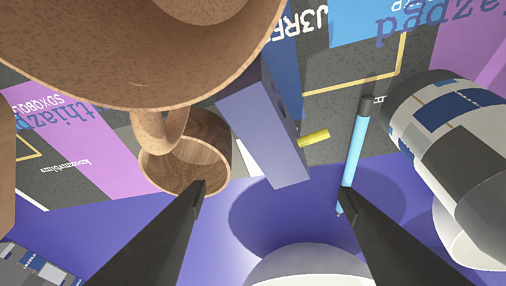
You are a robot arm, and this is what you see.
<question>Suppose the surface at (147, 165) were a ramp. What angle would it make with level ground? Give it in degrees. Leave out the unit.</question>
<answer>88</answer>
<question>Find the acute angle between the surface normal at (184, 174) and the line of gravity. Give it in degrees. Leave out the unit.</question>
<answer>85</answer>
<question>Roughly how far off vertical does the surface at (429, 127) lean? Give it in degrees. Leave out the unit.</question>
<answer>0</answer>
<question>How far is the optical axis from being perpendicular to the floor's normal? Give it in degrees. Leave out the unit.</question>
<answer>51</answer>
